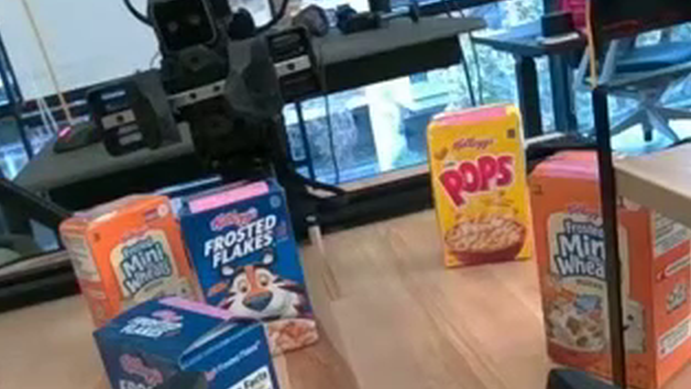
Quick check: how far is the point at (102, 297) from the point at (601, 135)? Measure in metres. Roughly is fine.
0.37
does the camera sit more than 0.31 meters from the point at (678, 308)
Yes
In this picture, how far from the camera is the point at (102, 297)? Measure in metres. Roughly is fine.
0.51
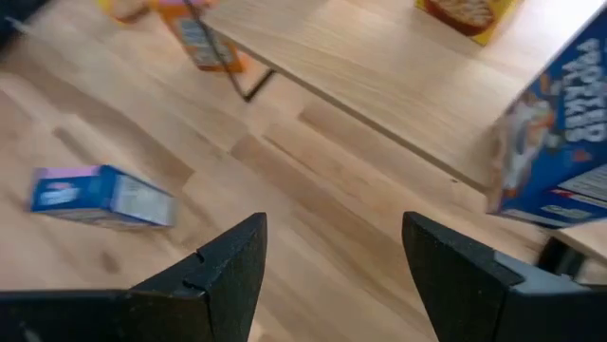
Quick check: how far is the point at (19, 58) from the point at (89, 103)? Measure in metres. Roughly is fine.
0.18
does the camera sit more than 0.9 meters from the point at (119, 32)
No
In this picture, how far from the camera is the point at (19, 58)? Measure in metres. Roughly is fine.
0.51
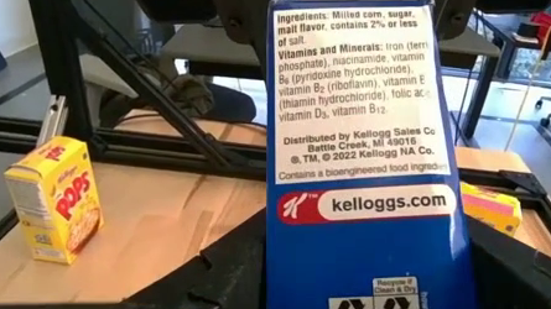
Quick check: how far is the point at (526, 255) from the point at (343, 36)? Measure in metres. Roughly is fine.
0.06
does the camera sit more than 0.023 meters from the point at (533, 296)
Yes
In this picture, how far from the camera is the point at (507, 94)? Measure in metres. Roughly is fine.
3.30
